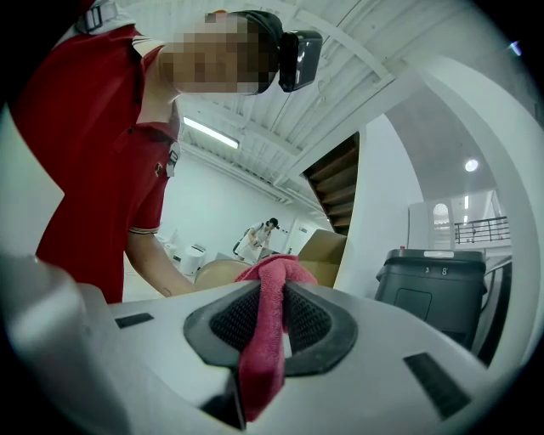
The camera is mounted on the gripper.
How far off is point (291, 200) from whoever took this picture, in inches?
The z-distance from the camera to point (291, 200) is 141.0 in.
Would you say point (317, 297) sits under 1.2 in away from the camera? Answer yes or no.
no
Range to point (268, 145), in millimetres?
Seen from the camera, point (268, 145) lies at a depth of 2311 mm.
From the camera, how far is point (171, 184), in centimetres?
The range from the camera to point (171, 184) is 291.0 cm.
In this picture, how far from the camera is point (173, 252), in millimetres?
Relative to the camera, point (173, 252) sits at a depth of 2552 mm.
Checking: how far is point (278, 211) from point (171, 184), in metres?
Point (278, 211) and point (171, 184) are 3.215 m apart.
